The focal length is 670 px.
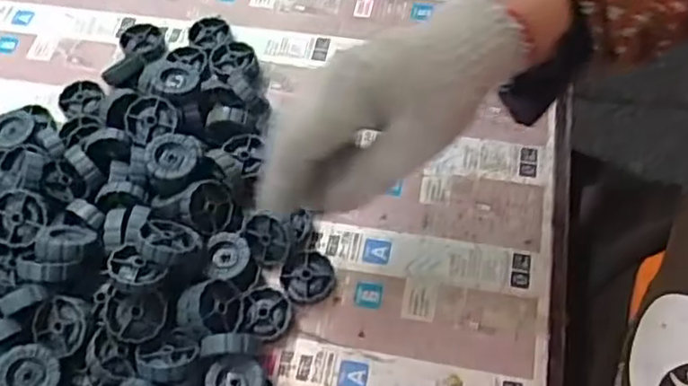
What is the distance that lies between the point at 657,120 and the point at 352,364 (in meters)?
1.091

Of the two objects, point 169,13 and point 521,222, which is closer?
point 521,222

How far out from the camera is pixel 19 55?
622mm

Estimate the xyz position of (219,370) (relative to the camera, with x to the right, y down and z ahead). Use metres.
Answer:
(-0.082, 0.116, 0.442)

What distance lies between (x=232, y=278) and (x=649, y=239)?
0.334 m

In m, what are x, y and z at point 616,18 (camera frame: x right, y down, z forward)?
(0.159, -0.102, 0.393)

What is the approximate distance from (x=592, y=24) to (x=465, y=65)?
3.40 inches

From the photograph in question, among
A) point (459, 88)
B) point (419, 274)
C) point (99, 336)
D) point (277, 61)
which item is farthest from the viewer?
point (277, 61)

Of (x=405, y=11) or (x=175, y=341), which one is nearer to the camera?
(x=175, y=341)

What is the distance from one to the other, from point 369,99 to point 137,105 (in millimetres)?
232

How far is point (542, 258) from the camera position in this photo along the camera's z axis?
1.626 feet

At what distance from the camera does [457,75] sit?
0.374 m

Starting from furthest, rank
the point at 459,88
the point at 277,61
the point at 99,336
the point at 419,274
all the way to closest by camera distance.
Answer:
the point at 277,61
the point at 419,274
the point at 99,336
the point at 459,88

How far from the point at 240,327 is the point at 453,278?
156mm

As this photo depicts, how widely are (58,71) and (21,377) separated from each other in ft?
0.977

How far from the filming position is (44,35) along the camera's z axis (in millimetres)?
631

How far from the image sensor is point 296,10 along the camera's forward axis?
62.8 centimetres

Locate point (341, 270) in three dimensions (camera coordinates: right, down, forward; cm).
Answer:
(-0.2, 5.8, 50.1)

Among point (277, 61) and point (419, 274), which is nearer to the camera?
point (419, 274)

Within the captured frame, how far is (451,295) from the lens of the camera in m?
0.482

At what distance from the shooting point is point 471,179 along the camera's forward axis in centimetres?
53.1

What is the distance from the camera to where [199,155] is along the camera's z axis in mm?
513

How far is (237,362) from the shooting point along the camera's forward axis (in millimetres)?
445
